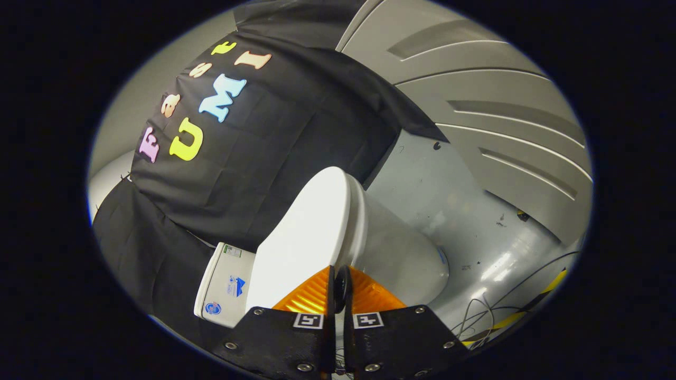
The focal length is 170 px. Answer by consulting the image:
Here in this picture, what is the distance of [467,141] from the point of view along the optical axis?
0.829 ft

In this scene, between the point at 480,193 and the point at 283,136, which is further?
the point at 283,136

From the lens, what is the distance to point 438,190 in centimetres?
61.3

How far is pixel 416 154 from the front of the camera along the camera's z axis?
0.78 m

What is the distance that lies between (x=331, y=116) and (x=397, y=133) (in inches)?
18.39

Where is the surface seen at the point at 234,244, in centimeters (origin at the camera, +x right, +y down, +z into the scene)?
(-83.4, 41.6, 111.0)

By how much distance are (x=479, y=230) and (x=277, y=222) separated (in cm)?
117.5

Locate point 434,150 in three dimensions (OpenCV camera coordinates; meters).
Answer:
(0.434, -0.253, 0.699)

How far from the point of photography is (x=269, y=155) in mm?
998

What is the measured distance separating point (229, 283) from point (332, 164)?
36.93 inches

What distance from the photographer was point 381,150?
1.12 meters

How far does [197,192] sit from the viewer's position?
94.0cm

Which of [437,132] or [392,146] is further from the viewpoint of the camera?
[392,146]

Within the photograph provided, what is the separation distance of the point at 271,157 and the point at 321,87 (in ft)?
2.04

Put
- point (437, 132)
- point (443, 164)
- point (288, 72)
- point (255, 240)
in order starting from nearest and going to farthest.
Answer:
point (443, 164), point (437, 132), point (288, 72), point (255, 240)

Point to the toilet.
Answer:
(401, 253)

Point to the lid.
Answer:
[303,237]

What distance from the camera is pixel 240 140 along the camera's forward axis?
93.0 centimetres

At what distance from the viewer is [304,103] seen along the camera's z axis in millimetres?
924
